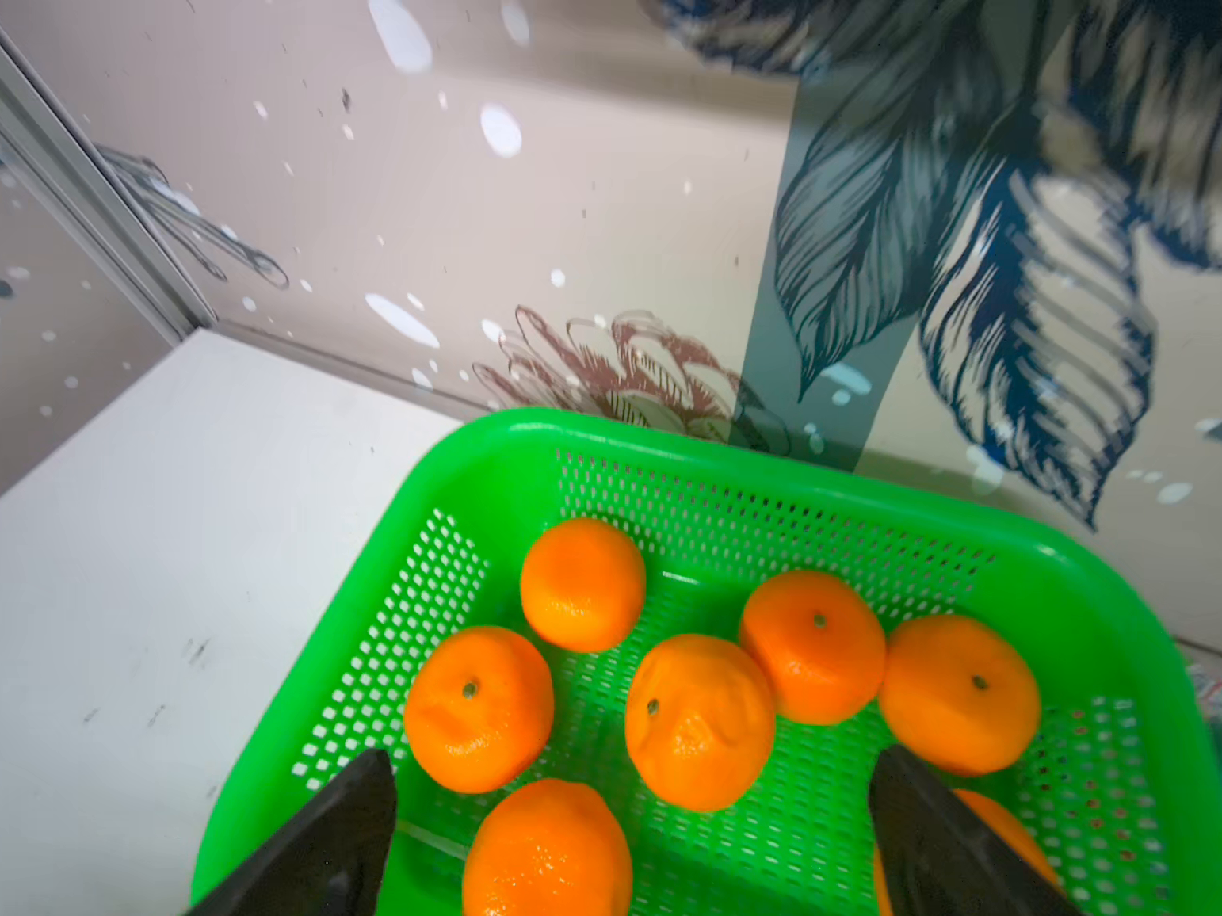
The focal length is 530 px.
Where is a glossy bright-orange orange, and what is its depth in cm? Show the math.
Position in the image: (549, 860)
Edges: (466, 864), (632, 864)
Size in pixels = 632 - 466 = 166 px
Real size ≈ 7.2 cm
Depth = focal length * real size / size in pixels = 530 * 7.2 / 166 = 23.0 cm
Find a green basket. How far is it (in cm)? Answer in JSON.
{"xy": [750, 876], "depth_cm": 26.8}
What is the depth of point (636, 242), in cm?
30.7
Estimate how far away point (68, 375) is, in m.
0.477
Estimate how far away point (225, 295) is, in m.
0.510
